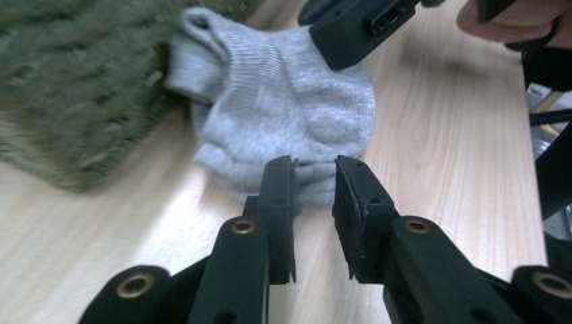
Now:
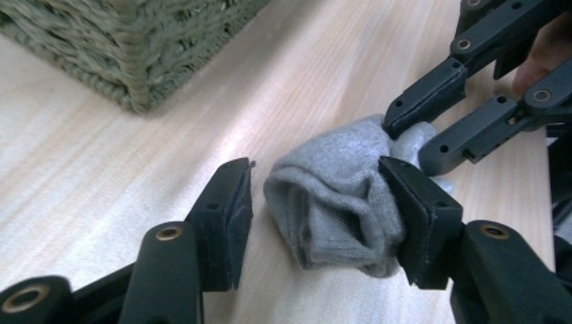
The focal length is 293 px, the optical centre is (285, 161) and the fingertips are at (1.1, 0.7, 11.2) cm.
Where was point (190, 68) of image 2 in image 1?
[131, 139]
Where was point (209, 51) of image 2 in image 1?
[152, 119]
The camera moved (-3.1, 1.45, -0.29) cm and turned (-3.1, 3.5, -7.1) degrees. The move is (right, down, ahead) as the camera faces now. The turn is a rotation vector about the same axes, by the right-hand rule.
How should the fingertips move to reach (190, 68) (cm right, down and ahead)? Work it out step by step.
In image 1: (131, 139)
Lens distortion: small
Without the rotation = (131, 139) rotated by (3.1, -3.5, 7.1) degrees = (111, 101)
Shift in x = 111 - 190 = -79 px
Pixels from centre = 111 - 285 = -174 px
Depth = (focal length * move right - pixels from centre * move ahead) / shift = (293 * (-3.1) - (-174) * (-0.29)) / (-79) = (-908.3 - 50.46) / (-79) = -958.76 / (-79) = 12.1 cm
Right of the camera = (x - centre x) * depth / focal length = (190 - 285) * 12.1 / 293 = -3.9 cm
Down from the camera = (y - centre y) * depth / focal length = (68 - 161) * 12.1 / 293 = -3.8 cm
Offset = (right, down, depth) - fingertips = (-3.9, -3.8, 12.1) - (1.1, 0.7, 11.2) = (-5.0, -4.5, 0.9) cm
If I closed now, would that point be between the fingertips? no
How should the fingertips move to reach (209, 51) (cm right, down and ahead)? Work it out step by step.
In image 1: (152, 119)
Lens distortion: small
Without the rotation = (152, 119) rotated by (3.1, -3.5, 7.1) degrees = (136, 83)
Shift in x = 136 - 209 = -73 px
Pixels from centre = 136 - 285 = -149 px
Depth = (focal length * move right - pixels from centre * move ahead) / shift = (293 * (-3.1) - (-149) * (-0.29)) / (-73) = (-908.3 - 43.21) / (-73) = -951.51 / (-73) = 13.0 cm
Right of the camera = (x - centre x) * depth / focal length = (209 - 285) * 13.0 / 293 = -3.4 cm
Down from the camera = (y - centre y) * depth / focal length = (51 - 161) * 13.0 / 293 = -4.9 cm
Offset = (right, down, depth) - fingertips = (-3.4, -4.9, 13.0) - (1.1, 0.7, 11.2) = (-4.5, -5.6, 1.8) cm
If I closed now, would that point be between the fingertips? no
